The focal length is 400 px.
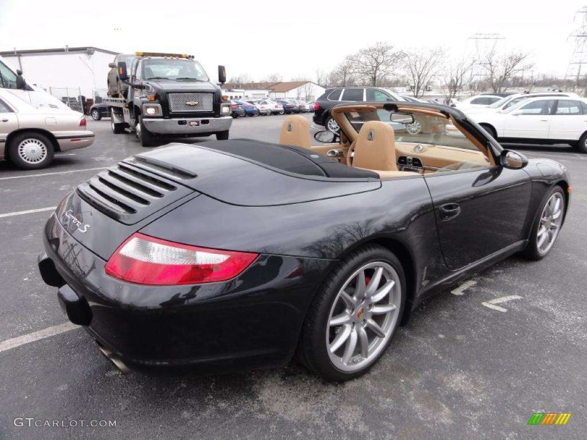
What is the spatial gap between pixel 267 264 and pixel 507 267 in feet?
9.09

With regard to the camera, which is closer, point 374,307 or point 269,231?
point 269,231

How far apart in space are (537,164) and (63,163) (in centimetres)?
840

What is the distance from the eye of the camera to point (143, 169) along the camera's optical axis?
2213mm

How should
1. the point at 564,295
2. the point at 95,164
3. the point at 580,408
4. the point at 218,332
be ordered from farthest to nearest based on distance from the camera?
the point at 95,164 > the point at 564,295 > the point at 580,408 > the point at 218,332

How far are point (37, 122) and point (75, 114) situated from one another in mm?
813

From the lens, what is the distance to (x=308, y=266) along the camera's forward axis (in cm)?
173

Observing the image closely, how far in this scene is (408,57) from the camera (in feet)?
183

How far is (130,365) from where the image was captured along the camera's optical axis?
1.63 m

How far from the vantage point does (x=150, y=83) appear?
9.89 metres

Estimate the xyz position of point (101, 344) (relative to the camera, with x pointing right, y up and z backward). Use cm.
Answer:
(-83, -54, -175)

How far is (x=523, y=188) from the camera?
3.19 metres

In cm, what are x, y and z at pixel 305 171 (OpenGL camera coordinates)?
(6, 25, -206)

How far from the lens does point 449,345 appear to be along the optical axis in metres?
2.44

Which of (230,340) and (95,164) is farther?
(95,164)

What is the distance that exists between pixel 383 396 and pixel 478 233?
4.51 ft

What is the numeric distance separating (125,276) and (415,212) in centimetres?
151

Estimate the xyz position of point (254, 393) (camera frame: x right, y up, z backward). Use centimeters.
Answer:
(-20, -86, -201)

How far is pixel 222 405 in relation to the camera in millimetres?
1921

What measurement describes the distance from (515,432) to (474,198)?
1416 millimetres

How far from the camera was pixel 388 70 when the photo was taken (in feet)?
180

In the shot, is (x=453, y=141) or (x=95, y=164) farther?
(x=95, y=164)

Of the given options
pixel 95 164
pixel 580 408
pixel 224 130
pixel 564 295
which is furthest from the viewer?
pixel 224 130
